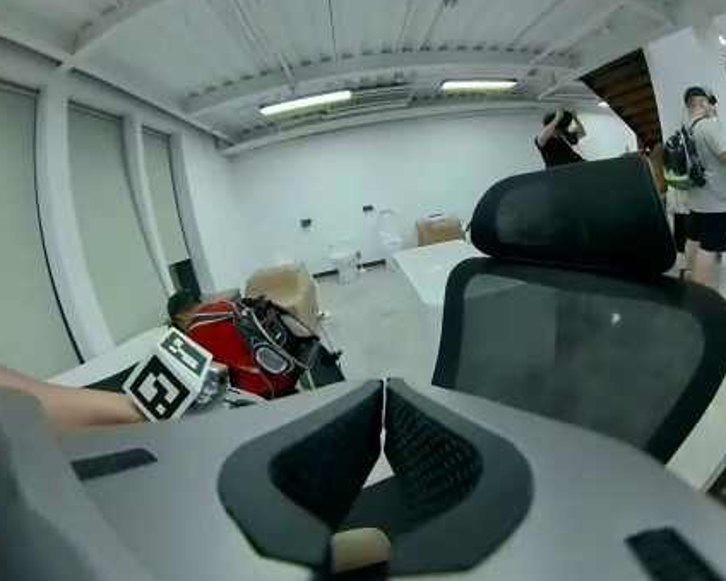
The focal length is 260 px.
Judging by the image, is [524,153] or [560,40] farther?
[524,153]

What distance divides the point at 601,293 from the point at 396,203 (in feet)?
14.203

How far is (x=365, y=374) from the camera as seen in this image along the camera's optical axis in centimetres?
184.6

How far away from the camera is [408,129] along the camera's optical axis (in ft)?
12.811

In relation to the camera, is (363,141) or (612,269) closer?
(612,269)

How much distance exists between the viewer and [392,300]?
10.011 feet

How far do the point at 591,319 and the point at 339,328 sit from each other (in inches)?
95.67

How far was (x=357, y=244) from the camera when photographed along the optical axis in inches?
180.55

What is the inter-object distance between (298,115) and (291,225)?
1.856m

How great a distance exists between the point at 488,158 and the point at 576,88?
7.432 ft

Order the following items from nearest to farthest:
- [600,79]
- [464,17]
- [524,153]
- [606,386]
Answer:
[606,386] → [464,17] → [600,79] → [524,153]

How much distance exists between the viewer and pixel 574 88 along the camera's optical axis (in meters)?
2.955

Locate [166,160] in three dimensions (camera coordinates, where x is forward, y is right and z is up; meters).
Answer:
(2.687, -2.550, 1.557)

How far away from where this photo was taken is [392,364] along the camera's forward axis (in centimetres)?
188.8

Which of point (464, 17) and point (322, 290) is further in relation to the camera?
point (322, 290)

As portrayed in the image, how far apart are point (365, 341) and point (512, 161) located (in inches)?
172.50

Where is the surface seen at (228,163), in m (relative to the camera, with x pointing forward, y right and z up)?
(3.955, -2.371, 2.108)

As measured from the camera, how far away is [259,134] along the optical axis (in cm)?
394.5

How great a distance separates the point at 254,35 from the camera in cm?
166.0

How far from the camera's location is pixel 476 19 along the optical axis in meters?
1.694

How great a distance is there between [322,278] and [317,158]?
210.3 centimetres

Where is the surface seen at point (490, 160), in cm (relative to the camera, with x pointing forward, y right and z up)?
(406.7, 234.1, 237.9)

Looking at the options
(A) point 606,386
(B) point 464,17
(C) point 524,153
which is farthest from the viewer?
(C) point 524,153
